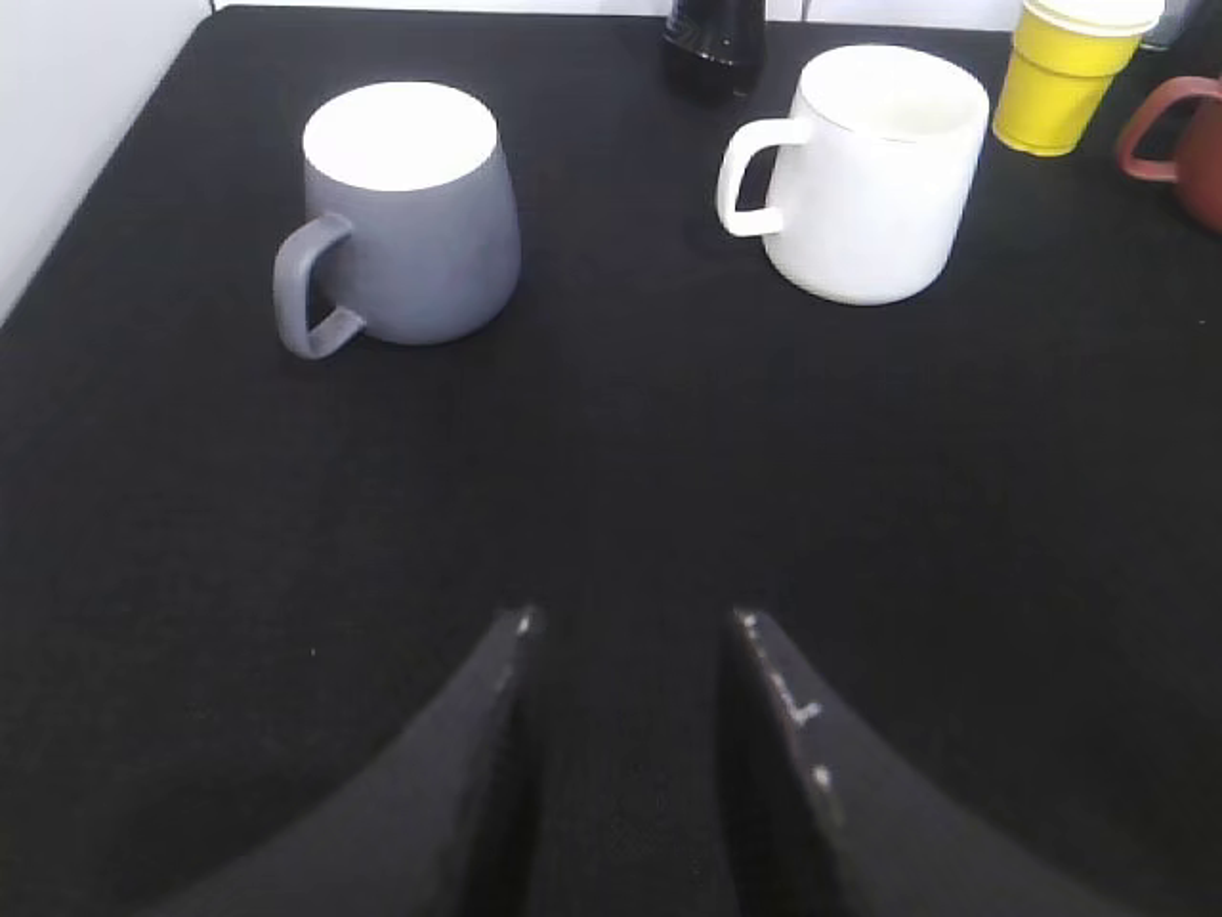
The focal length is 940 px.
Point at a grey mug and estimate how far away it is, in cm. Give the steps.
Pixel: (405, 214)
Opposite edges: (375, 85), (406, 345)
Apparent span = sqrt((406 - 375)^2 + (345 - 85)^2) = 262 px
Real span ≈ 10.3 cm
Distance = focal length * real span / apparent span = 940 * 10.3 / 262 = 37.0 cm
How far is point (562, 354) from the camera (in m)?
0.394
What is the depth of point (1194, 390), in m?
0.405
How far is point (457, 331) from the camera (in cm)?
38.6
